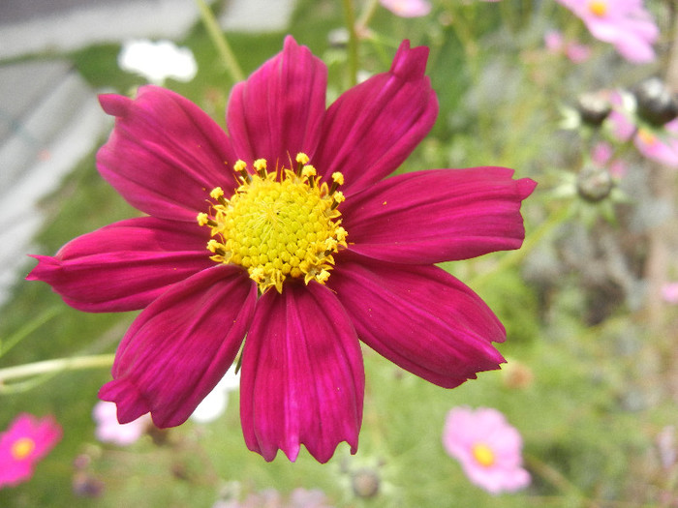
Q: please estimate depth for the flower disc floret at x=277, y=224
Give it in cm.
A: About 9.5 centimeters.
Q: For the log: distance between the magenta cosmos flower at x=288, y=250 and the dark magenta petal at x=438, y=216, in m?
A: About 0.023 meters.
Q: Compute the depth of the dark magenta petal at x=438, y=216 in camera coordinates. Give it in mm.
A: About 88 millimeters.
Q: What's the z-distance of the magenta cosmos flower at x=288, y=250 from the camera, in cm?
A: About 9.6 centimeters.
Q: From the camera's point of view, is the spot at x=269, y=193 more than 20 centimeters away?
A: No.
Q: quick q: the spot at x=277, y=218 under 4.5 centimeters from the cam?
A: No.
